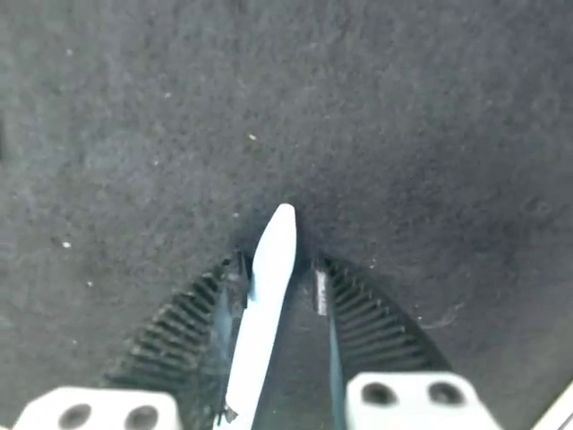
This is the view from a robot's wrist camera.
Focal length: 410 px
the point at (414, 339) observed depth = 9.2 centimetres
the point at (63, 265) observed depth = 13.5 centimetres
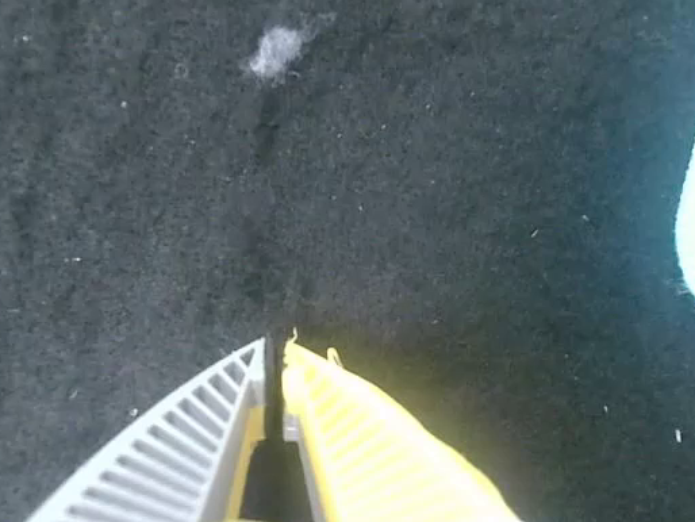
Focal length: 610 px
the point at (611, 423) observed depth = 13.9 centimetres
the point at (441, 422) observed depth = 13.7 centimetres
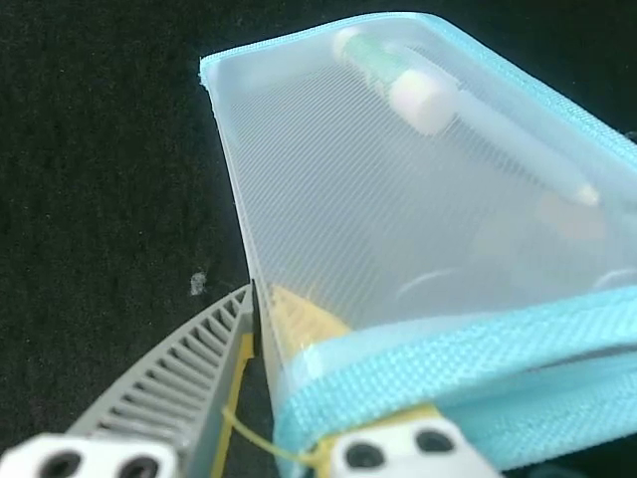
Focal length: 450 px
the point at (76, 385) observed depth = 25.6 centimetres
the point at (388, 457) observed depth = 7.1 centimetres
